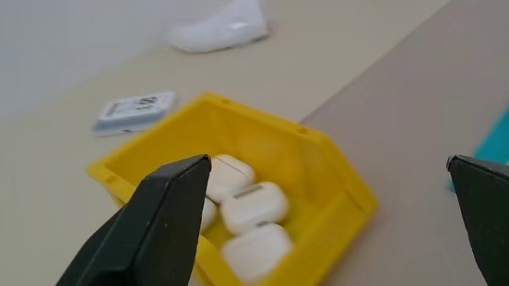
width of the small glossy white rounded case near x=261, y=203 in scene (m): 0.05
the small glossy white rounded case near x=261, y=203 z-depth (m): 0.27
